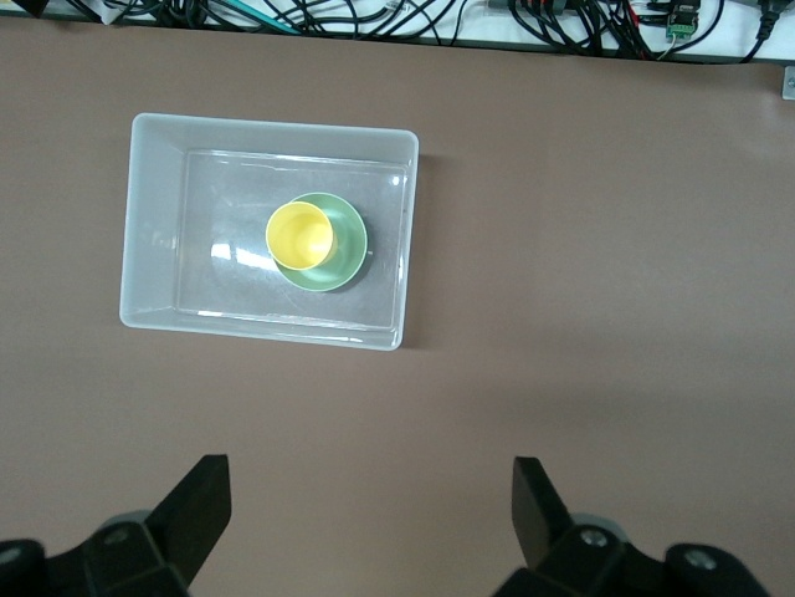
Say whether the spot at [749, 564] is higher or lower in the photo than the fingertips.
The spot at [749, 564] is lower in the photo.
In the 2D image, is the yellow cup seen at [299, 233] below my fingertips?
No.
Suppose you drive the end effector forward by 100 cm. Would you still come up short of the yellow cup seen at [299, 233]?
no
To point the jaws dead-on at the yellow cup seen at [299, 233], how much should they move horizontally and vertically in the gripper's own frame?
Move 11.1 cm to the left and 11.0 cm up.
